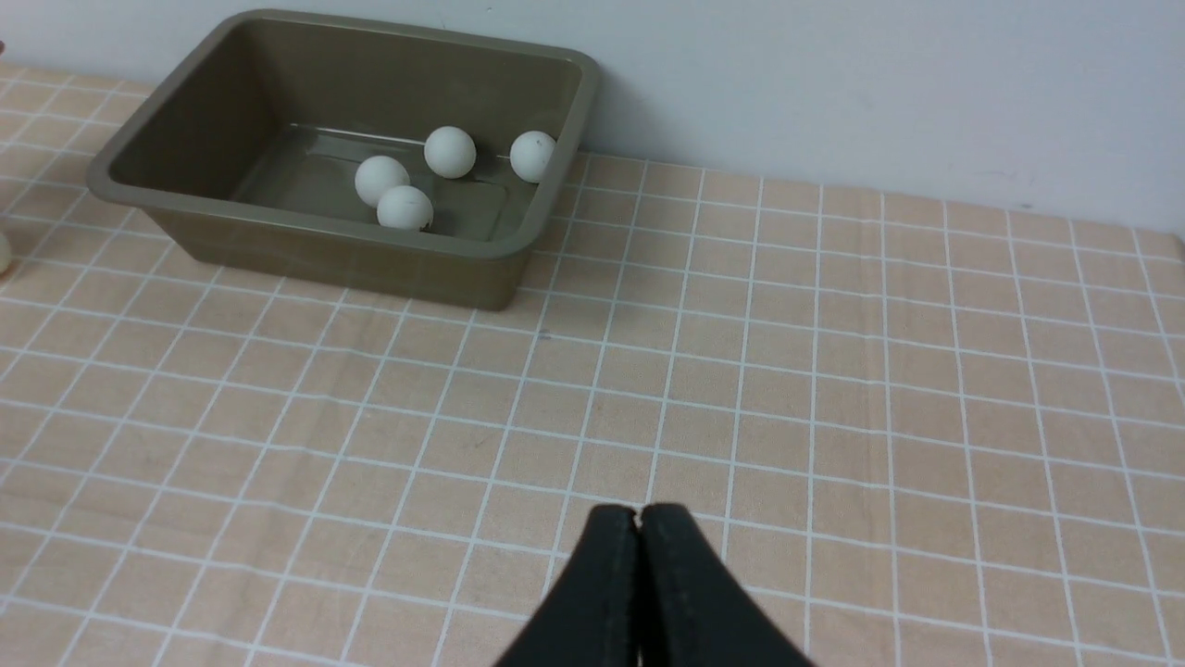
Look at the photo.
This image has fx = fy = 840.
check: width of the ball at column 450, row 151 < 10 centimeters? -> Yes
Find the distance between the ball at column 450, row 151 and the camera. -> 64.9 centimeters
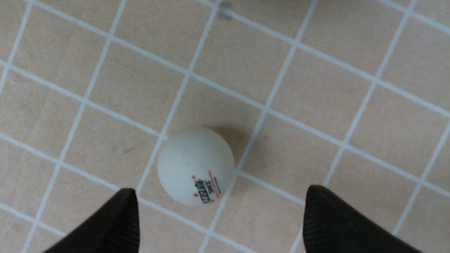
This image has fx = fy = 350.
Find the distance between the ball and the camera. -> 17.0 centimeters
